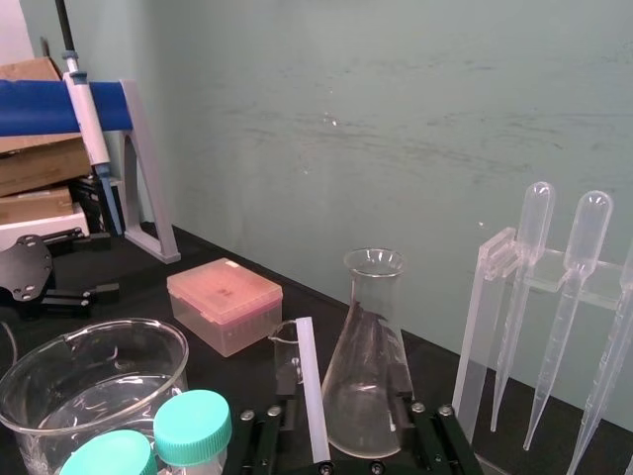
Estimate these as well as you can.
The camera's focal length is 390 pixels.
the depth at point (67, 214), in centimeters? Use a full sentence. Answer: Point (67, 214) has a depth from the camera of 154.1 centimetres.
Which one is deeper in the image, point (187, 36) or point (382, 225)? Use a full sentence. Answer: Of the two, point (382, 225) and point (187, 36), the farther is point (187, 36).
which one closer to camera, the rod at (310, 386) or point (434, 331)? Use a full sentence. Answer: In the comparison between the rod at (310, 386) and point (434, 331), the closer to the camera is the rod at (310, 386).
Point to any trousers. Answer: I don't see any trousers in this image.
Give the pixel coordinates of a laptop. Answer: This photo doesn't show any laptop.
